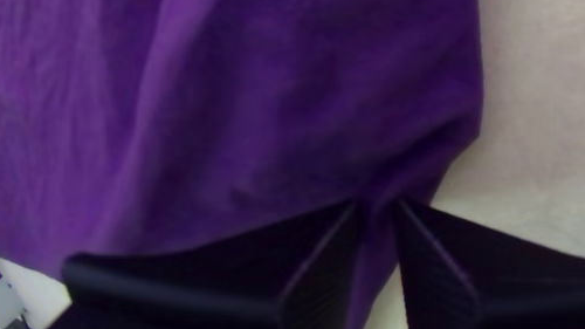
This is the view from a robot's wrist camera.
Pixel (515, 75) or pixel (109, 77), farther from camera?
pixel (109, 77)
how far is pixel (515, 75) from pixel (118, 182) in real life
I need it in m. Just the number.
0.137
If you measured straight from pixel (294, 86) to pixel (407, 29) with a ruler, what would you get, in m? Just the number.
0.030
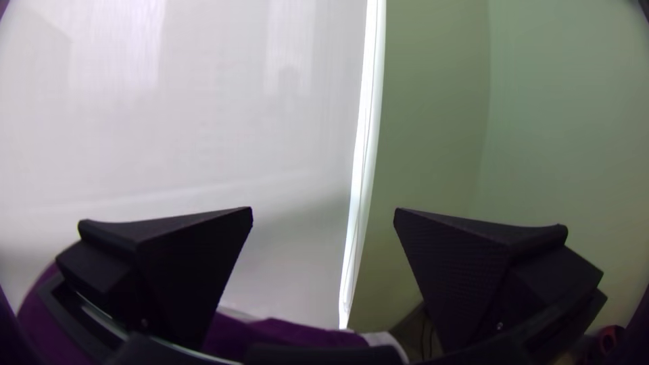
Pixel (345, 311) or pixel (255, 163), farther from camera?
pixel (345, 311)
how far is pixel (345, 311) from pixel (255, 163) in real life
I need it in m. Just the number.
0.490
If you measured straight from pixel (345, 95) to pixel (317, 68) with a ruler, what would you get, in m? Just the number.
0.074
